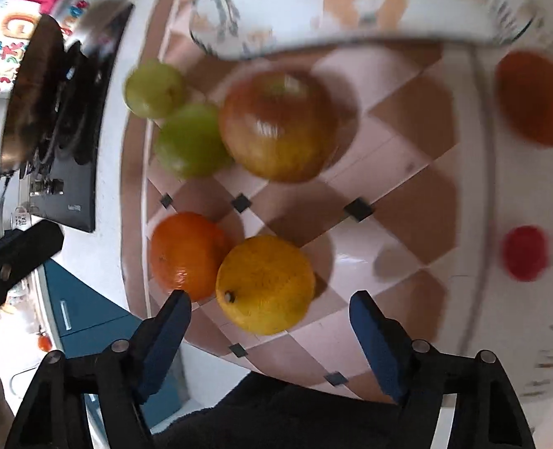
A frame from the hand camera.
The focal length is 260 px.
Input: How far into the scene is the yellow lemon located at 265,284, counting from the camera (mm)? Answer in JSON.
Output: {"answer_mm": 123}
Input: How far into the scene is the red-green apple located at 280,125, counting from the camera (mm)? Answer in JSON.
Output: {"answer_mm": 105}
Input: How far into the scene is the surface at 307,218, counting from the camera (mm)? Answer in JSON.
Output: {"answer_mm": 161}
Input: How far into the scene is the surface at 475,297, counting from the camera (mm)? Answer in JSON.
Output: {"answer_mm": 114}
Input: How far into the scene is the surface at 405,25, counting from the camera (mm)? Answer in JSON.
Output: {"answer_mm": 108}
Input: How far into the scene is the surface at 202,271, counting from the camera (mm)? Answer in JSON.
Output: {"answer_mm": 158}
